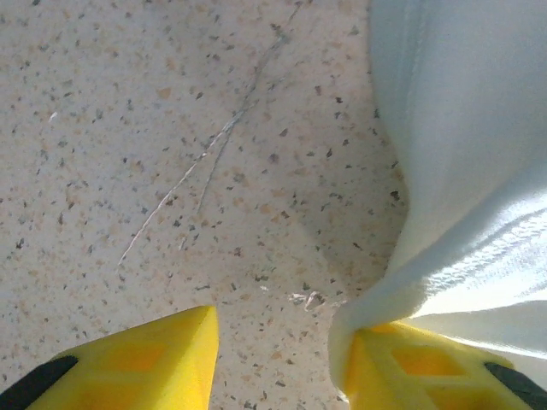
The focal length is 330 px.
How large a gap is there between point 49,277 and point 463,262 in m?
0.161

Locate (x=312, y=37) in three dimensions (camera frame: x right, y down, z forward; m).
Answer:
(0.012, -0.052, 0.102)

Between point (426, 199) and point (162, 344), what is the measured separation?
0.272 ft

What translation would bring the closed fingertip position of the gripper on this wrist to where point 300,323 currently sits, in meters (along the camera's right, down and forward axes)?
(0.009, 0.009, 0.029)

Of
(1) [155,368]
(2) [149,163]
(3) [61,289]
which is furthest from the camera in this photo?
(3) [61,289]

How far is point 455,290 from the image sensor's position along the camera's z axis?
0.314ft

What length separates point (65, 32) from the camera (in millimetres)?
120

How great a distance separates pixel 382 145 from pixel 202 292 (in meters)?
0.085

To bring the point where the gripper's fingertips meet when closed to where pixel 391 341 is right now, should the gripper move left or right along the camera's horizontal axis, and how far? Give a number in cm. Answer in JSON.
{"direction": "right", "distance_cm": 2.4}

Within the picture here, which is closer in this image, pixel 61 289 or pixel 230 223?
pixel 230 223

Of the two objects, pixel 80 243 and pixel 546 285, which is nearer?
pixel 546 285

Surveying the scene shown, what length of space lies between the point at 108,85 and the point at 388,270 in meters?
0.119

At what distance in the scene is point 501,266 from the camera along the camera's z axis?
0.093m

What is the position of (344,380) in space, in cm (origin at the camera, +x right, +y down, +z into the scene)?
(1.9, 4.7, 8.7)

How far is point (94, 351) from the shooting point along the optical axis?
6.6cm

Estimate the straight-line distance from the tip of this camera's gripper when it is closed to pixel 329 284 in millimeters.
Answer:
31

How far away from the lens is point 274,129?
110 mm

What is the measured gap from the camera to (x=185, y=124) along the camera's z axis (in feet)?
0.382

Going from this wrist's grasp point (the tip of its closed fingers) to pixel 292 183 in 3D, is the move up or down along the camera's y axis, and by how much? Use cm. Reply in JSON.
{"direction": "up", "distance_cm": 4.1}

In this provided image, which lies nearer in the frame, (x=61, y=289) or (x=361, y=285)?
(x=361, y=285)

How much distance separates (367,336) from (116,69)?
118 millimetres

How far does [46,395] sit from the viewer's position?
0.053 metres

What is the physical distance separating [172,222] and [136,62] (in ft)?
0.191

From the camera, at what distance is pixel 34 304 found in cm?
14.9

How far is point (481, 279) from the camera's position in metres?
0.094

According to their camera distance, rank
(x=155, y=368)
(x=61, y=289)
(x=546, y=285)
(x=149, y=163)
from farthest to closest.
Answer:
(x=61, y=289)
(x=149, y=163)
(x=546, y=285)
(x=155, y=368)

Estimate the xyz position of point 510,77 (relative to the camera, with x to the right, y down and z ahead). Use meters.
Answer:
(0.066, -0.035, 0.091)
